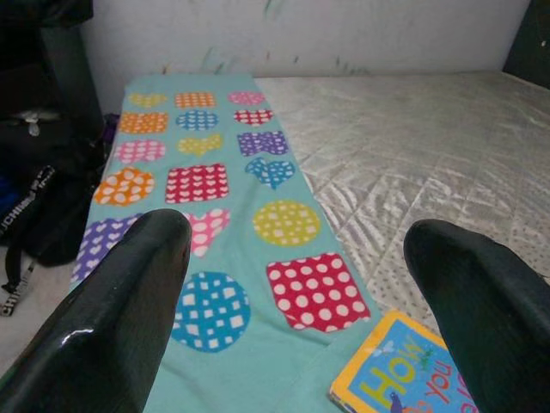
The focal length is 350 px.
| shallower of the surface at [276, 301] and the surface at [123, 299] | The surface at [123, 299] |
